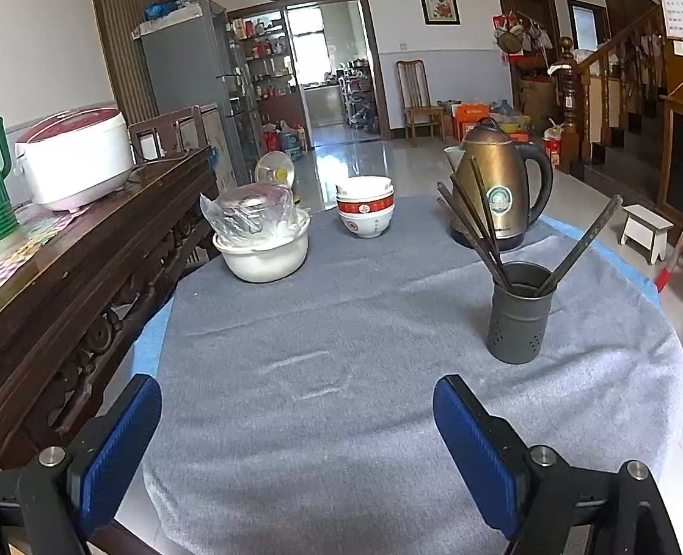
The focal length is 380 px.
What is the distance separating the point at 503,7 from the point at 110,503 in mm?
5664

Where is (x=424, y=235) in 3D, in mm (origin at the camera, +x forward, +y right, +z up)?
(757, 172, 86)

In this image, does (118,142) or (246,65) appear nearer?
(118,142)

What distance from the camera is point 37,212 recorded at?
2.268 feet

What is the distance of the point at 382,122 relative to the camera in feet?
14.92

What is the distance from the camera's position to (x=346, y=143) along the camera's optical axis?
473.1 cm

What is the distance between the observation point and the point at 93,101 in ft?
5.87

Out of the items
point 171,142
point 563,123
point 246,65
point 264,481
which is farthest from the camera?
point 246,65

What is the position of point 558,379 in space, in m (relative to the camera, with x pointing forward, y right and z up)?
(0.375, 0.257, -0.117)

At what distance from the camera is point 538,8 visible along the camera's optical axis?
3.69m

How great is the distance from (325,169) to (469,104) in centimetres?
199.6

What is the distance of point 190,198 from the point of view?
0.88 metres

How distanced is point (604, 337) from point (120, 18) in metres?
3.33

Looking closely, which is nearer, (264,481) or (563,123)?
(264,481)

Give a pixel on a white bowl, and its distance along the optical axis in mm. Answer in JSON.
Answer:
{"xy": [262, 255], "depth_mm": 624}

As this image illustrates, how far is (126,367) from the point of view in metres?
0.50

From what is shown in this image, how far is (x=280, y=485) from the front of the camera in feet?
1.04

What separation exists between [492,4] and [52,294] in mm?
5501
